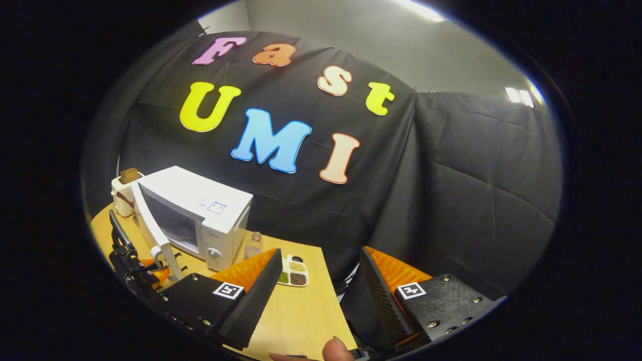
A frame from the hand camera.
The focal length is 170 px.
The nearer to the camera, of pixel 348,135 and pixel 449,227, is pixel 449,227.
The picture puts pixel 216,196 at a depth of 46.0 centimetres.
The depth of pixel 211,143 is 61.0 centimetres.
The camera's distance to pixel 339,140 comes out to 78.9 centimetres.
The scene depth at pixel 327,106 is 72.7 centimetres.
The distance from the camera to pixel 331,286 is 50.6 centimetres.
